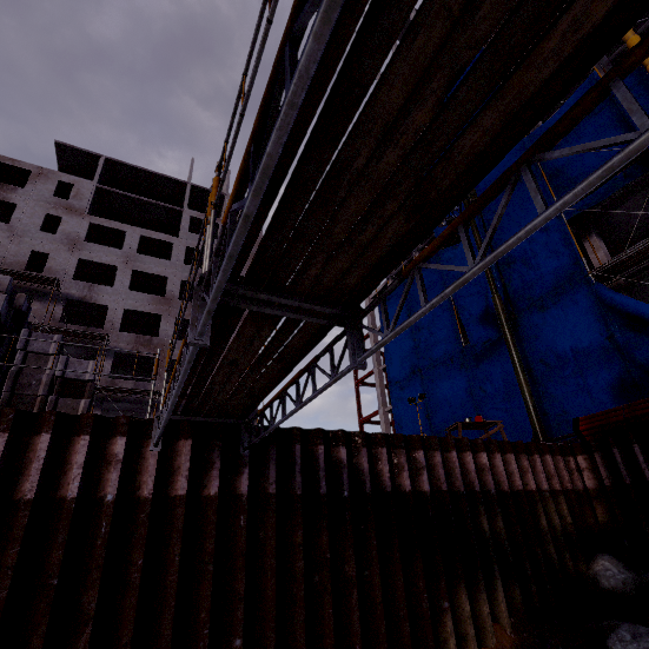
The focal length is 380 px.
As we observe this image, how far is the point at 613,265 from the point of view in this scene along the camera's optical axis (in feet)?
55.4

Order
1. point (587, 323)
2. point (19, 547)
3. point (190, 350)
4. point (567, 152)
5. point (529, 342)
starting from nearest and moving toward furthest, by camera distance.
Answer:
point (567, 152), point (190, 350), point (19, 547), point (587, 323), point (529, 342)

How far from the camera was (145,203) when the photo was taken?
3796 centimetres

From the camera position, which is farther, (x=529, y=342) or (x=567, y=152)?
(x=529, y=342)

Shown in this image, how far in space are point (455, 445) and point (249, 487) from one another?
5.22 meters

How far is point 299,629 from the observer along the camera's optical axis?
18.8ft

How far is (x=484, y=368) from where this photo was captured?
71.0 feet

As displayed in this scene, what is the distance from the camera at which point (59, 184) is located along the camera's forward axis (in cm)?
3559

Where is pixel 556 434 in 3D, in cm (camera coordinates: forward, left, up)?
(1718, -1083, -513)

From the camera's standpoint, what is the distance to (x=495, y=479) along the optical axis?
9.09 m

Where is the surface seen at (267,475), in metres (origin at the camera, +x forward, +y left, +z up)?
(6.68, 1.01, -2.73)

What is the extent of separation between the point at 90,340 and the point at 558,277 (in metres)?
31.3

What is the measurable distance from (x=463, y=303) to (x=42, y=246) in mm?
32572

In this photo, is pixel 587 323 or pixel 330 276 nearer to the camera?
pixel 330 276

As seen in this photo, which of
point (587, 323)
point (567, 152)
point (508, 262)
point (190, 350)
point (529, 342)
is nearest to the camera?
point (567, 152)

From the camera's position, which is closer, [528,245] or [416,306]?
[528,245]

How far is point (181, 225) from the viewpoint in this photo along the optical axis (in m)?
38.1

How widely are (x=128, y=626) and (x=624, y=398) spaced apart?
59.0ft

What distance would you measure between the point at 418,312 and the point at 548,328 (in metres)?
18.9

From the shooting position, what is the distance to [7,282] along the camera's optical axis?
24.8 feet

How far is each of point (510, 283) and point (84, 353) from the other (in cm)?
3150

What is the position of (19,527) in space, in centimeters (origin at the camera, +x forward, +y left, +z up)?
(494, 404, -270)

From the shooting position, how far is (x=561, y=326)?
59.1 feet
